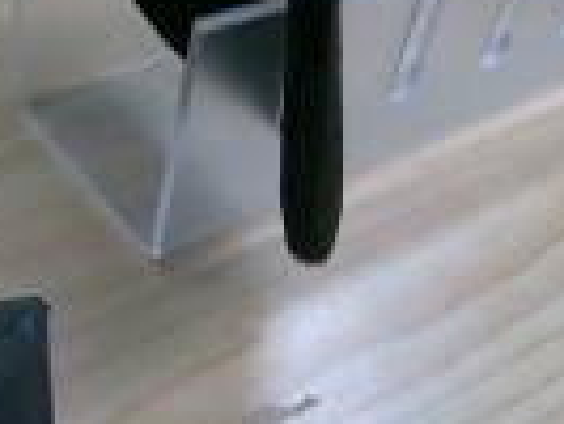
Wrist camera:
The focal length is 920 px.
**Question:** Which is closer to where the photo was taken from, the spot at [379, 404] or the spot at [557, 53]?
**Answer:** the spot at [379, 404]

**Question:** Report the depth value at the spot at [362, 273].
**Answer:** about 236mm

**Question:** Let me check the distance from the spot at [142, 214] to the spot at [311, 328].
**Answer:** about 52mm

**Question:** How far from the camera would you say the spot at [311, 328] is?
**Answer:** about 219mm

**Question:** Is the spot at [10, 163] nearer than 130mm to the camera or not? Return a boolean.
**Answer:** false

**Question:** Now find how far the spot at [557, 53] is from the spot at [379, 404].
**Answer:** about 147mm

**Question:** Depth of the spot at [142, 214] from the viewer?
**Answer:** about 231mm

